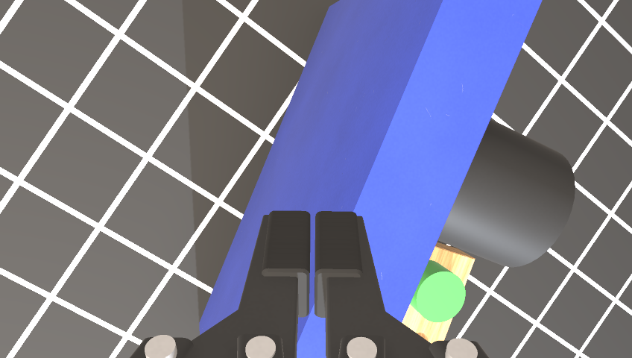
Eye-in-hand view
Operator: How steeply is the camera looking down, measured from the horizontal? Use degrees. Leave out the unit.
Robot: 74
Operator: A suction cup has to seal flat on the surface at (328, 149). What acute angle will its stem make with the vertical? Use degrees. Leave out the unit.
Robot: 90
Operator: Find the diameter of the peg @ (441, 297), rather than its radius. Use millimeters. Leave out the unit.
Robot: 28
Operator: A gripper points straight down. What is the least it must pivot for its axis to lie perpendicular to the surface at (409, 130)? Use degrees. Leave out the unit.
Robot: 0
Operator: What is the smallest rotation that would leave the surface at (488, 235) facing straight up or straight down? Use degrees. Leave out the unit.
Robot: 37
